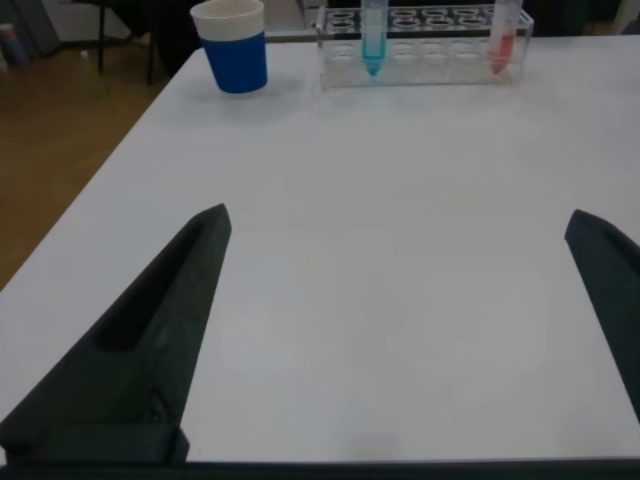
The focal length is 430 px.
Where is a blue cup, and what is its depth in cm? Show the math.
Position in the image: (227, 19)
Edge pixels: (205, 48), (265, 45)
Span in the image = sqrt((265 - 205)**2 + (48 - 45)**2) = 60 px
Real span ~ 6.3 cm
Distance = focal length * real span / span in the image = 430 * 6.3 / 60 = 45.1 cm
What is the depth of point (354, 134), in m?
0.43
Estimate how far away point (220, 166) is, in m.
0.40
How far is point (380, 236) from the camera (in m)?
0.32
